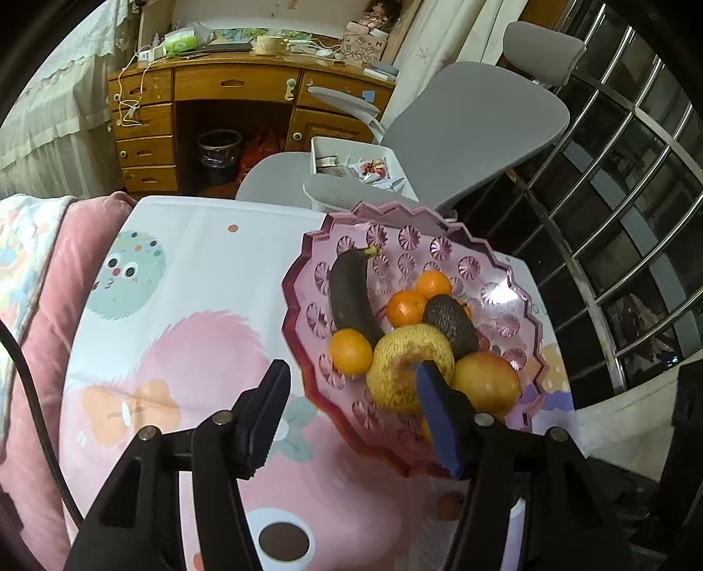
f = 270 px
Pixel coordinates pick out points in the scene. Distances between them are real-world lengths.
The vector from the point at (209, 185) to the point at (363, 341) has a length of 54.0 in.
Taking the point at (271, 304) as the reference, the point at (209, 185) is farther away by 36.3 in.
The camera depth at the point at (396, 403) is 7.0 in.
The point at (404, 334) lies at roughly 7.5 in from the camera.
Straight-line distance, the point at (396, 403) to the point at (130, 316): 9.9 in.
